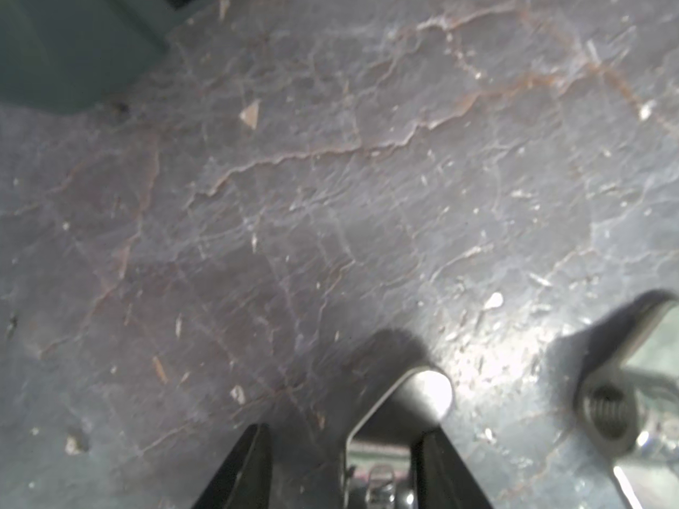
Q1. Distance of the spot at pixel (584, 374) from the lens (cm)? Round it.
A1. ~10 cm

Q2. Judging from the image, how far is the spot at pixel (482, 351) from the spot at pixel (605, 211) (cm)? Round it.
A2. ~5 cm

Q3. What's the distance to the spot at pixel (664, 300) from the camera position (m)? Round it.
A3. ~0.10 m

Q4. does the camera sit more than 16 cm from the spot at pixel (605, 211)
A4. Nope

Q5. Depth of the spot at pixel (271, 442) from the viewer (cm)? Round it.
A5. ~10 cm

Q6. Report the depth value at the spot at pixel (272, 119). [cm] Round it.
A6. ~9 cm

